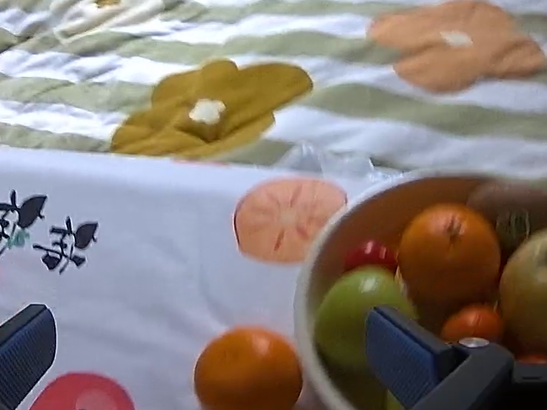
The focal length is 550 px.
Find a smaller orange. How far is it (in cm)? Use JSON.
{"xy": [250, 373], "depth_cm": 26.6}
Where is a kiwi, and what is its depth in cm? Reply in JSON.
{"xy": [517, 212], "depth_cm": 29.1}
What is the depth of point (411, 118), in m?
0.695
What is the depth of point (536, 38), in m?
0.756
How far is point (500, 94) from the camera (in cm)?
69.3
